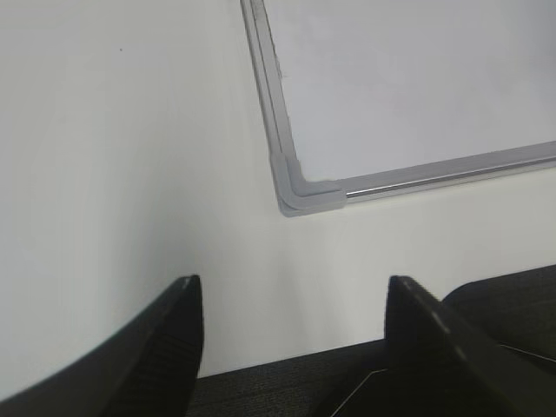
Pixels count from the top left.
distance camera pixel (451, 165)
It's 12.3 in away.
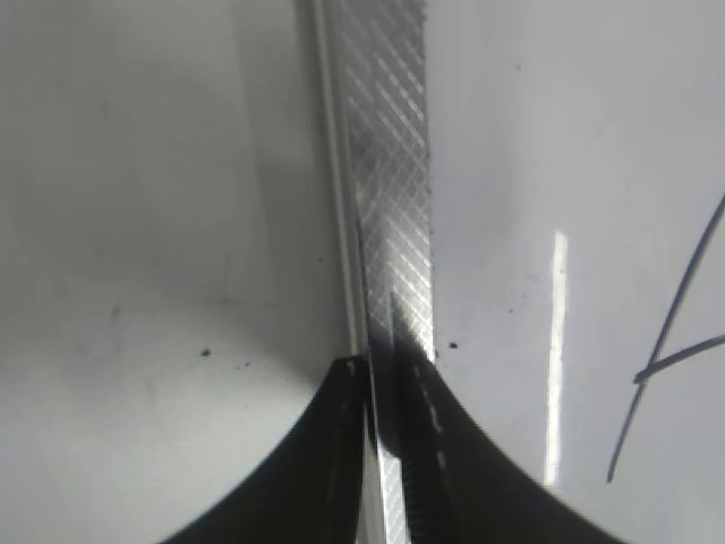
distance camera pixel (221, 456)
It's 4.8 in away.
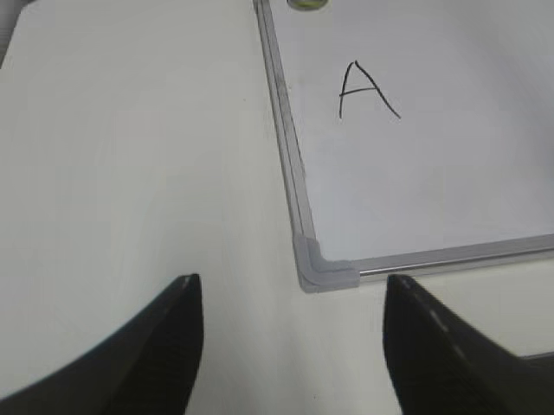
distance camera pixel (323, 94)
It's 18.3 in away.
